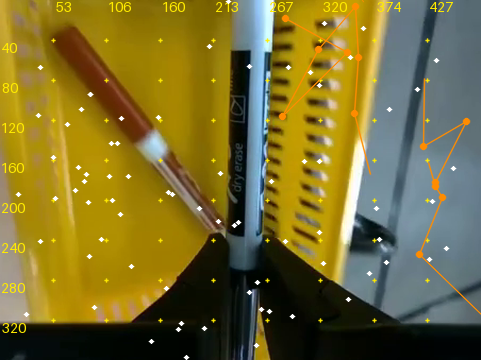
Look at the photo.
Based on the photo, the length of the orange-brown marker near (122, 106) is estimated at 0.102 m.
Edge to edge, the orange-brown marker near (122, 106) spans 0.011 m.
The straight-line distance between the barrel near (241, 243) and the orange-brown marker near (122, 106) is 0.074 m.
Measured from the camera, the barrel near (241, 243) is 0.089 m away.
